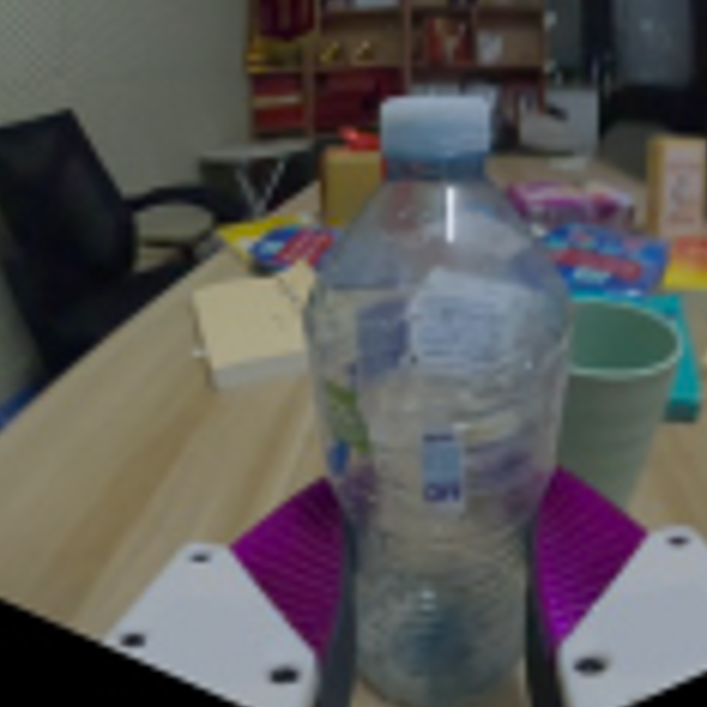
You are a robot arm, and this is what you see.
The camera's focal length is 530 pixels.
Compare the depth of point (33, 329) and point (347, 184). Which is farther?
Answer: point (33, 329)
Compare the depth of point (389, 377) and point (613, 33). Which is farther?
Answer: point (613, 33)
Compare the depth of point (184, 3) and point (250, 39). Which is farther?
Answer: point (250, 39)
